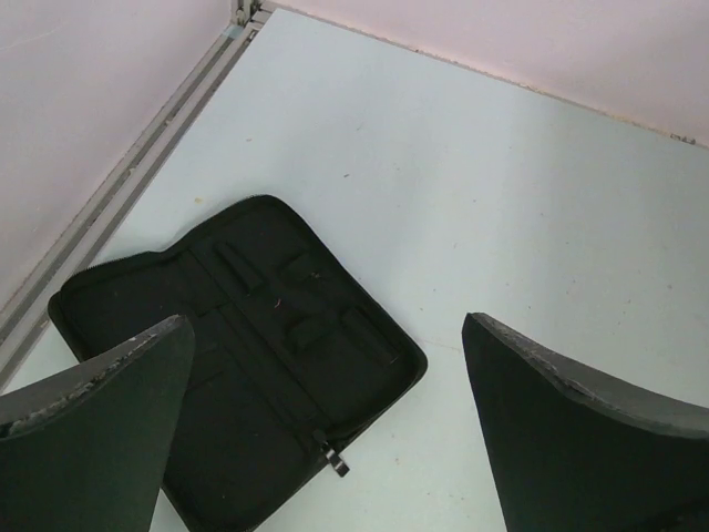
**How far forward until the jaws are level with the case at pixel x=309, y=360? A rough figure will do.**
0.10 m more.

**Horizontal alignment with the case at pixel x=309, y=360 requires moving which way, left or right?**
Left!

